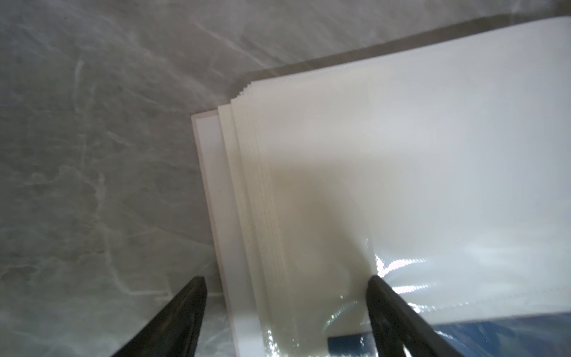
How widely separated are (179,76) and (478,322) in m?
0.190

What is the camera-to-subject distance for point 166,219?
4.10 inches

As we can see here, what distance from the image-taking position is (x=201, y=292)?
91 mm

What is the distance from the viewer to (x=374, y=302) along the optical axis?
0.087 meters

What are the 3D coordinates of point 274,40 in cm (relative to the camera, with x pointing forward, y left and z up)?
(10.7, 0.5, 6.9)

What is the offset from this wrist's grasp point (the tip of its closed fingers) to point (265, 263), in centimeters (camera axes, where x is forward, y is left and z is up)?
(0.5, 1.0, 1.0)

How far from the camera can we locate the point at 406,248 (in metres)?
0.097

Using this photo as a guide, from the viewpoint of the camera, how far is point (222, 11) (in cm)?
10.8

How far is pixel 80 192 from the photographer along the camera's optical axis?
4.10 inches

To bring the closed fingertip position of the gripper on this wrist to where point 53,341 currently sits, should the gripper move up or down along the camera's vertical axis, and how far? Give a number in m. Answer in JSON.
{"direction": "down", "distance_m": 0.028}

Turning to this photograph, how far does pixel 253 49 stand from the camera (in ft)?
0.352

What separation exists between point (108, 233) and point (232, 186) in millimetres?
68

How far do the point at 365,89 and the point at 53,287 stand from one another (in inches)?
7.33

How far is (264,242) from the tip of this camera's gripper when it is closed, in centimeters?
2.3

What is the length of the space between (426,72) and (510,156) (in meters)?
0.054

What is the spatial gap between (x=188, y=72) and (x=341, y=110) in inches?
3.28

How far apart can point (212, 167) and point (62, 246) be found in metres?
0.086

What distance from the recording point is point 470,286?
0.097 m

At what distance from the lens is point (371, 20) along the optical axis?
10.8cm

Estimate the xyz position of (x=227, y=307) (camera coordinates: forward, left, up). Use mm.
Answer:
(103, 29, -63)

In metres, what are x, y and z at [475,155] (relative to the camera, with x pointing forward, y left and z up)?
(0.096, -0.092, 0.010)

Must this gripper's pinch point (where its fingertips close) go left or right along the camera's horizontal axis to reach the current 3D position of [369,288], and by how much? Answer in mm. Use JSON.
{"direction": "right", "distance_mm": 39}
